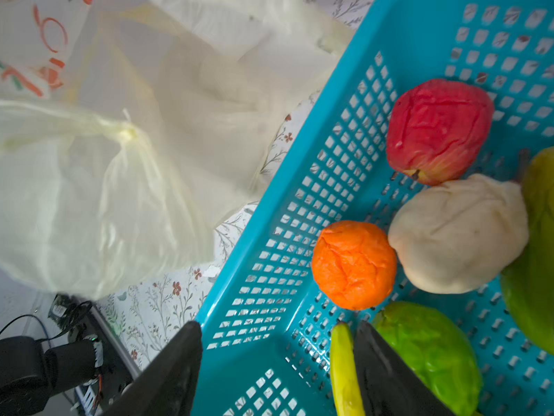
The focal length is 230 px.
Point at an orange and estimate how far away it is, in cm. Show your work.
Pixel: (353, 265)
Endpoints: (312, 258), (395, 272)
Size in pixels = √((395 - 312)² + (272 - 258)²) = 84 px
Actual size ≈ 6.4 cm
Distance from the camera = focal length × actual size / size in pixels = 230 × 6.4 / 84 = 17.5 cm
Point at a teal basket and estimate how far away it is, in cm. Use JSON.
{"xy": [533, 51], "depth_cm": 13.9}
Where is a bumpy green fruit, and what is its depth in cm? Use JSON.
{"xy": [424, 337], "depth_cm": 14.8}
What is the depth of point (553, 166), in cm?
14.6
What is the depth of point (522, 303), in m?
0.14
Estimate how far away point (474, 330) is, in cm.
18.1
